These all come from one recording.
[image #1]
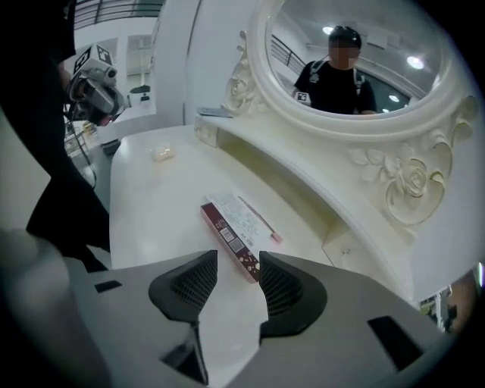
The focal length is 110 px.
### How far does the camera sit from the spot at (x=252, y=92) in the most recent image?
about 28.6 centimetres

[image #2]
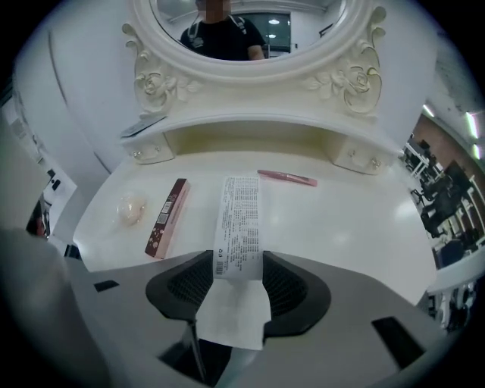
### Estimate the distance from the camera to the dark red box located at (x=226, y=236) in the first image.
about 14.5 centimetres

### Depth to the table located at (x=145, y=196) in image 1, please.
about 17.3 centimetres

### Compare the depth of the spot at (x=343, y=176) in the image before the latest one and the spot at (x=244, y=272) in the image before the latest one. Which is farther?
the spot at (x=343, y=176) in the image before the latest one

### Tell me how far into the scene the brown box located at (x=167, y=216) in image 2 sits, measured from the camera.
about 13.7 centimetres

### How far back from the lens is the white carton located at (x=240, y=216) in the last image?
about 11.4 centimetres

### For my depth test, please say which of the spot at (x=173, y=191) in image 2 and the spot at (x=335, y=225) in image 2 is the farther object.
the spot at (x=173, y=191) in image 2

